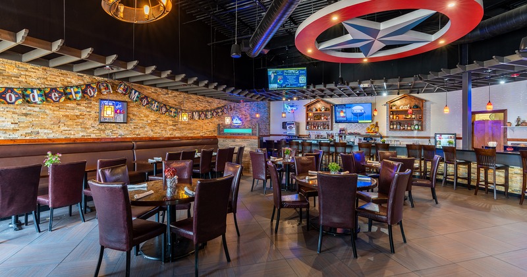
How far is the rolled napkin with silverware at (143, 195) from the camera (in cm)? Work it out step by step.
Edges: (133, 197), (153, 192)
Real span ≈ 23.3 cm
Span in the image = √((153 − 133)² + (197 − 192)²) = 21 px
Focal length ≈ 250 px
Depth = focal length × real span / span in the image = 250 × 23.3 / 21 = 277.4 cm
